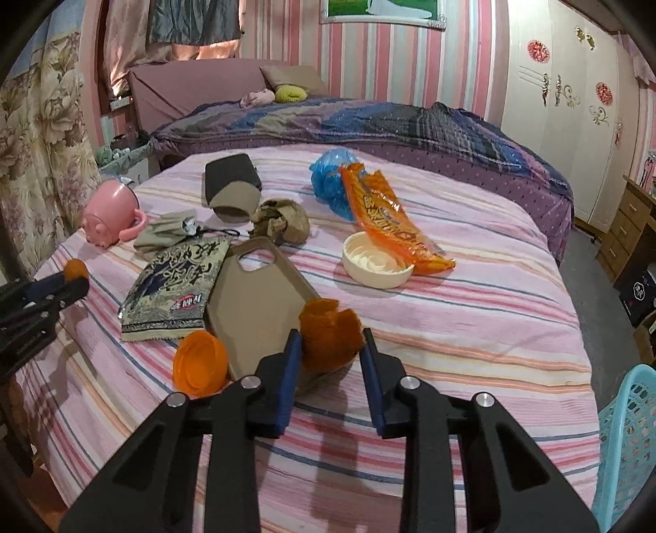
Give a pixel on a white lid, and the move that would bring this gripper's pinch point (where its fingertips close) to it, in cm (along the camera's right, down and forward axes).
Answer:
(376,263), offset (3.8, -4.1, 7.3)

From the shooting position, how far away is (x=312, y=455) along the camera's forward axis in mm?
104

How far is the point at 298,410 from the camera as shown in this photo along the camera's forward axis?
12.4 cm

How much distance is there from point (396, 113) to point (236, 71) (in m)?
1.622

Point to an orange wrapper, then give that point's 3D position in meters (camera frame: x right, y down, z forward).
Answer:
(385,222), at (0.054, -0.045, 0.238)

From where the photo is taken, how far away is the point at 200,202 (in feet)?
1.033

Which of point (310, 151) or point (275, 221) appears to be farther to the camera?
point (310, 151)

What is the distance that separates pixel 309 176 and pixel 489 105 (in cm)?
267.8

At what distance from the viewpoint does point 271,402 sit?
2.75 inches

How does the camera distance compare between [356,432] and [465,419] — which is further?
[356,432]

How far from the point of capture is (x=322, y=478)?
9.4cm

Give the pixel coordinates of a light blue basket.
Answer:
[627, 443]

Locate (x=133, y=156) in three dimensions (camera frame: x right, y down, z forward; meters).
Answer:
(-1.078, -0.619, 0.974)

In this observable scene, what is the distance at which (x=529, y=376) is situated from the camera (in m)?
0.124

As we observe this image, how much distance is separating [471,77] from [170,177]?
277.8 cm

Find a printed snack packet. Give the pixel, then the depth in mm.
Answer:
(176, 283), 180 mm

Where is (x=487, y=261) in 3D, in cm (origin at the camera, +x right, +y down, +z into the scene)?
(15.4, -0.7, 21.2)

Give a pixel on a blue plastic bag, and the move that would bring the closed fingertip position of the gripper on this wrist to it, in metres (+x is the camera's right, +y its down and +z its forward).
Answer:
(328,181), offset (-0.002, -0.132, 0.134)

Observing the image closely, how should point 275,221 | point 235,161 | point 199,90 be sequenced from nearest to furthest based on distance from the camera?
1. point 275,221
2. point 235,161
3. point 199,90

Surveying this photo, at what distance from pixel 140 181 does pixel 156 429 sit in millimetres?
1579

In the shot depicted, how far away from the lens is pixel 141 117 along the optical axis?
1037 millimetres

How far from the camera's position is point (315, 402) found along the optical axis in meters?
0.128

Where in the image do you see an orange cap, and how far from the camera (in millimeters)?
(201,363), 129 millimeters
